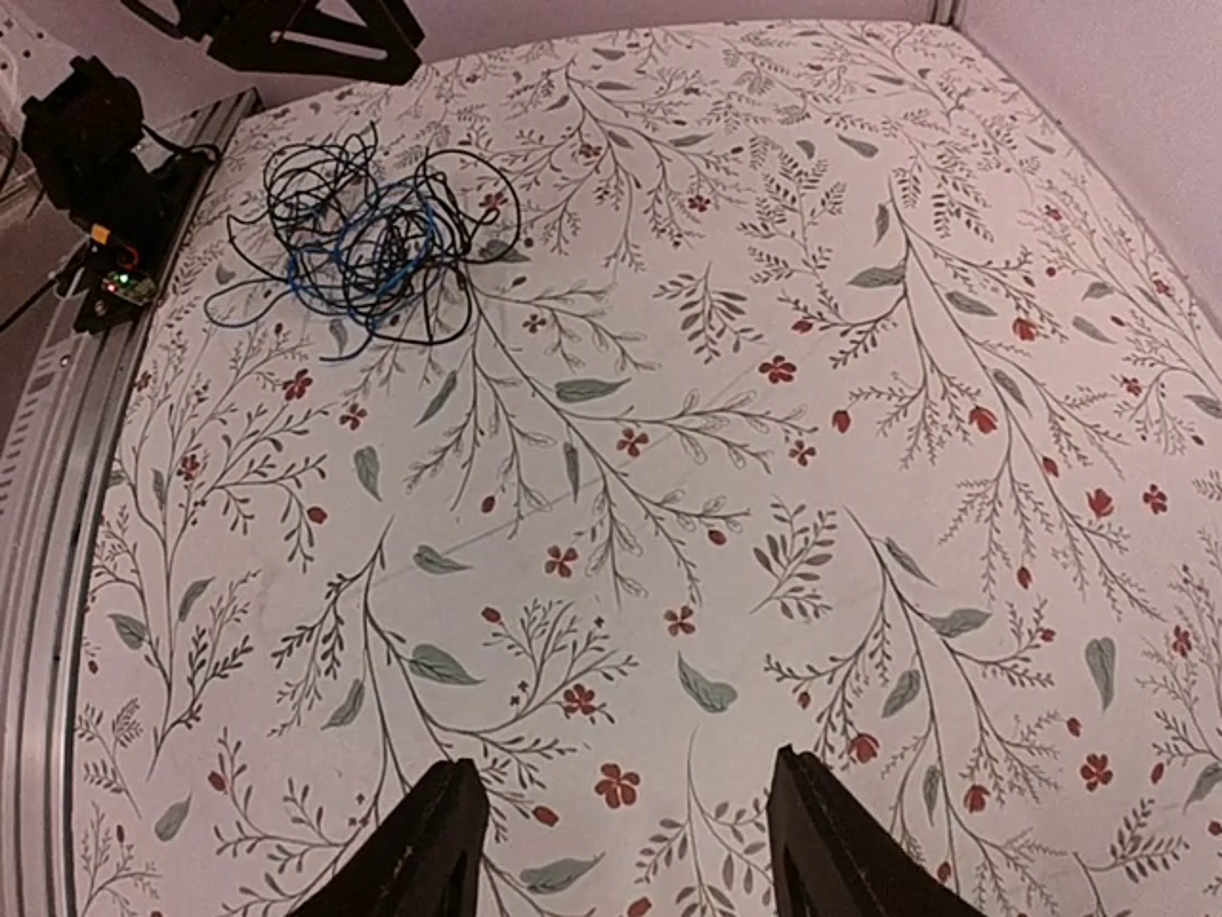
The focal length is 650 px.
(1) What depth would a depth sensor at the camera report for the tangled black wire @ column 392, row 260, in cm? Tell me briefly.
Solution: 35.8cm, roughly.
